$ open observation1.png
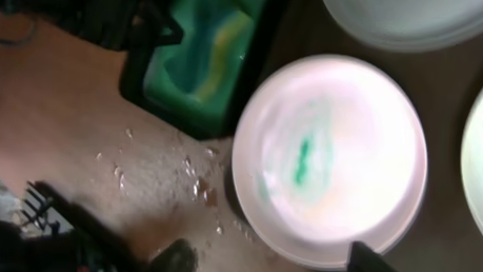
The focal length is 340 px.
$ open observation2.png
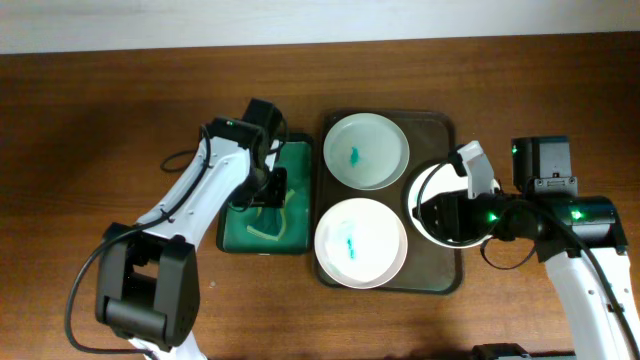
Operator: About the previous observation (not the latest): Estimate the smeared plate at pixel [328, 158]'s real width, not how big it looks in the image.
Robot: 18.6 cm
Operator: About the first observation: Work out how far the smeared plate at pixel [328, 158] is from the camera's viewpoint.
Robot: 32.3 cm
